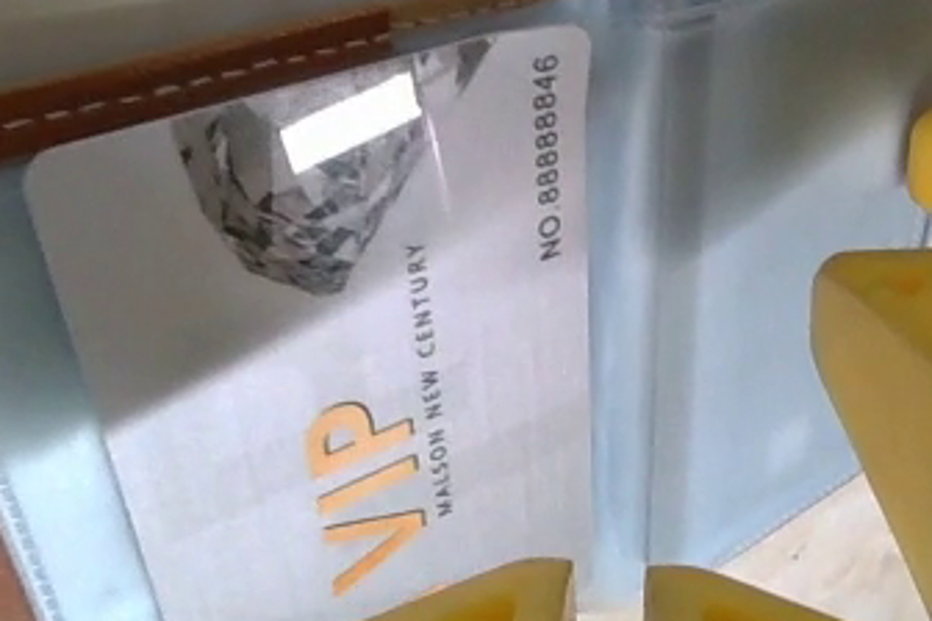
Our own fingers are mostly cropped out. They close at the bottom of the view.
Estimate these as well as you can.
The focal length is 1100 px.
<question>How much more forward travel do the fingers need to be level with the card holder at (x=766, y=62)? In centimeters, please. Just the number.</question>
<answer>5.9</answer>
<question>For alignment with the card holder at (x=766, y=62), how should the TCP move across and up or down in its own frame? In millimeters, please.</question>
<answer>right 19; up 30</answer>
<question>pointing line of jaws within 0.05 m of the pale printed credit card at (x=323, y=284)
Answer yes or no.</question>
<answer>Yes</answer>
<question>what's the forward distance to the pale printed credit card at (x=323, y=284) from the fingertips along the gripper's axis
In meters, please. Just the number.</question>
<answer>0.025</answer>
